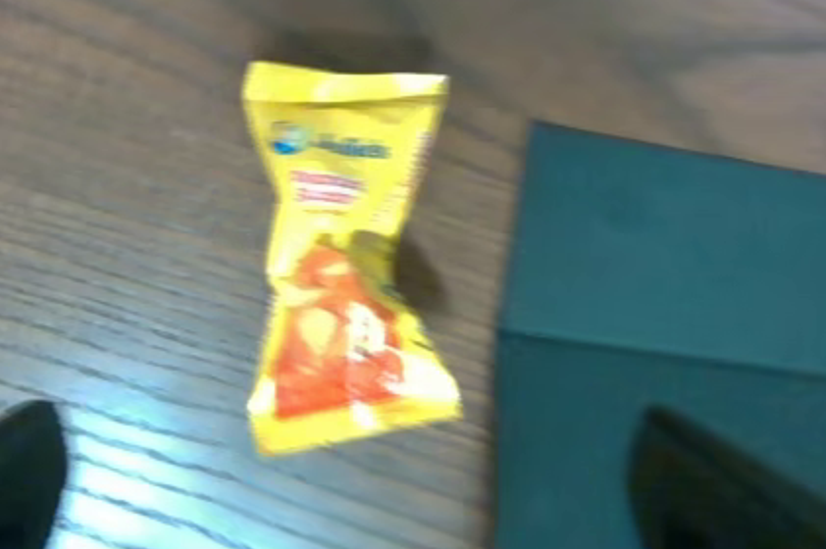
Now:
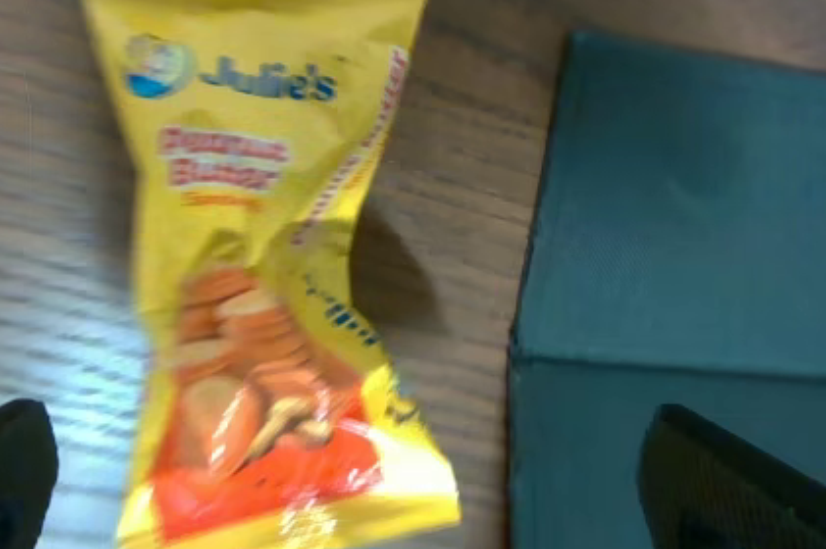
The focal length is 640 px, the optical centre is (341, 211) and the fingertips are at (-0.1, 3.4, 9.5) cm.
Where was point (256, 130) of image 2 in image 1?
[344, 173]
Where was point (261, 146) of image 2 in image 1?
[347, 182]
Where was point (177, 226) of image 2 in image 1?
[297, 226]
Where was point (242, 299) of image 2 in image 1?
[332, 267]
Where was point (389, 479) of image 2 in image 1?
[413, 386]
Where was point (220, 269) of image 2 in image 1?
[321, 249]
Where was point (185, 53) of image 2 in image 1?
[304, 131]
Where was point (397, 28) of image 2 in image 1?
[425, 120]
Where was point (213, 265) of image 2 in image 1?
[317, 247]
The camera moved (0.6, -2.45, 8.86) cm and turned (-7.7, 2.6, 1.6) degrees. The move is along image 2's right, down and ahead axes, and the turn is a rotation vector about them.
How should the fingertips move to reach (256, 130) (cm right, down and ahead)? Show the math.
Match in image 1: (344, 173)
Lens distortion: small
Corrected for the turn = (344, 173) rotated by (7.7, -2.6, -1.6) degrees = (312, 86)
Disparity in x = 312 − 256 = 56 px
Pixels from centre = 312 − 341 = -29 px
Depth = (focal length × move right − pixels from centre × move ahead) / disparity = (640 × 0.6 − (-29) × 8.86) / 56 = (384 − (-256.94)) / 56 = 640.94 / 56 = 11.4 cm
Right of the camera = (x − centre x) × depth / focal length = (256 − 341) × 11.4 / 640 = -1.5 cm
Down from the camera = (y − centre y) × depth / focal length = (130 − 211) × 11.4 / 640 = -1.4 cm
Offset = (right, down, depth) − fingertips = (-1.5, -1.4, 11.4) − (-0.1, 3.4, 9.5) = (-1.4, -4.8, 1.9) cm
If I closed now, would that point be between the fingertips? no
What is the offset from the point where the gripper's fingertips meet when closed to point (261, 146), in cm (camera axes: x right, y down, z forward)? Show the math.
Match in image 1: (347, 182)
Lens distortion: small
Corrected for the turn = (347, 182) rotated by (7.7, -2.6, -1.6) degrees = (316, 95)
Disparity in x = 316 − 261 = 55 px
Pixels from centre = 316 − 341 = -25 px
Depth = (focal length × move right − pixels from centre × move ahead) / disparity = (640 × 0.6 − (-25) × 8.86) / 55 = (384 − (-221.5)) / 55 = 605.5 / 55 = 11.0 cm
Right of the camera = (x − centre x) × depth / focal length = (261 − 341) × 11.0 / 640 = -1.4 cm
Down from the camera = (y − centre y) × depth / focal length = (146 − 211) × 11.0 / 640 = -1.1 cm
Offset = (right, down, depth) − fingertips = (-1.4, -1.1, 11.0) − (-0.1, 3.4, 9.5) = (-1.3, -4.5, 1.5) cm
If I closed now, would that point be between the fingertips? no
